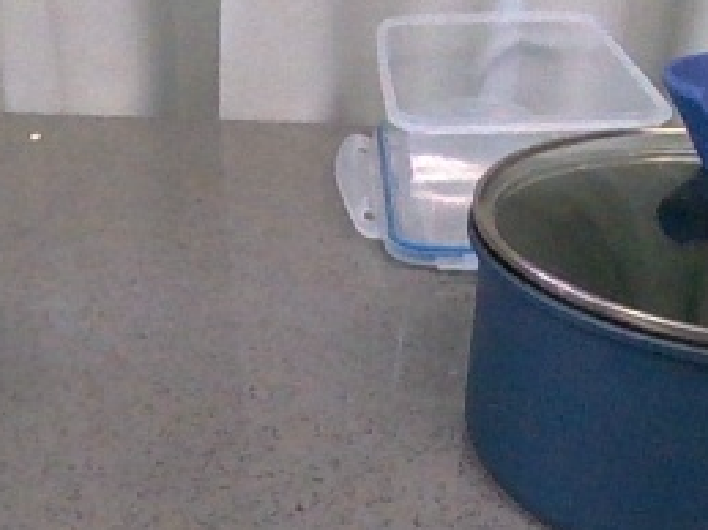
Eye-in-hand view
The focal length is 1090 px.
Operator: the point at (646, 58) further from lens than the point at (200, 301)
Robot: Yep
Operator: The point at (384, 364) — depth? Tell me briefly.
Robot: About 0.449m.
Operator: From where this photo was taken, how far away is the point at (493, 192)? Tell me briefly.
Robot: About 0.380m from the camera.
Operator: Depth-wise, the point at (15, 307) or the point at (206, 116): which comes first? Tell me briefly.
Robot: The point at (15, 307) is in front.
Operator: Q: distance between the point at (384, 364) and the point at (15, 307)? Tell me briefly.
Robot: Estimated: 0.171m.
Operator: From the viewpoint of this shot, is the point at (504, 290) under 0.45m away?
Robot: Yep
